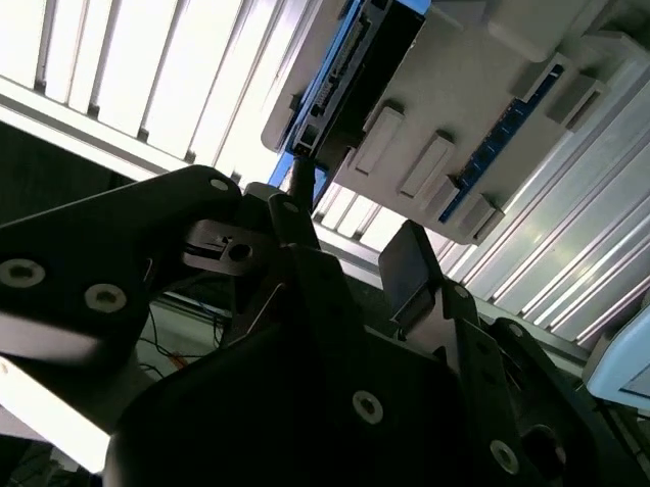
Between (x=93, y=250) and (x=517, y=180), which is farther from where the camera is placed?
(x=517, y=180)

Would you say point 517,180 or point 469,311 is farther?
point 517,180

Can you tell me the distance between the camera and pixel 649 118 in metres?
0.309

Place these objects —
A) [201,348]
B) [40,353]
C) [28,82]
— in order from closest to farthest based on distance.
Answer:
[40,353], [28,82], [201,348]

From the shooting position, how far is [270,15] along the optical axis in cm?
27.6

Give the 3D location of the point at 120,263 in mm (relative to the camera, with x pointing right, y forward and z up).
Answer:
(-37, 73, -4)

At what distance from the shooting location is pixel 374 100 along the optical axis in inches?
6.16

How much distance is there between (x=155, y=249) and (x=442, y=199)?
0.884 feet

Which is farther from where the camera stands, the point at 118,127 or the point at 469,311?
the point at 118,127

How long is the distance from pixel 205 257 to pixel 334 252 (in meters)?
0.276

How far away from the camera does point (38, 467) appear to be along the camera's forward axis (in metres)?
1.723

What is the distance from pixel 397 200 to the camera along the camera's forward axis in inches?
13.37

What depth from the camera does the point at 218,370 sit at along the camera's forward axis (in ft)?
0.221

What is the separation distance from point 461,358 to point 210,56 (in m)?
0.282

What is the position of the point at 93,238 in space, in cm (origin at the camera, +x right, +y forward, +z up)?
(-4.3, 7.5, 0.1)

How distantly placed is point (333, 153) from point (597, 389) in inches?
16.56

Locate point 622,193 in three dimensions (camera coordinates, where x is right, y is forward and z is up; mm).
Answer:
(255, 342, 43)

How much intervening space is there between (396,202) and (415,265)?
0.213 metres

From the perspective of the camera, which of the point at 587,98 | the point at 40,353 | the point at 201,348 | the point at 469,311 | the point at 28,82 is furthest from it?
the point at 201,348

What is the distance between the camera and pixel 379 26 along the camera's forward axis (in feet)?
0.469

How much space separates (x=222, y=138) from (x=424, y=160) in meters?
0.161

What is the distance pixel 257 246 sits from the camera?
0.110m

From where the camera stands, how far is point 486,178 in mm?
328
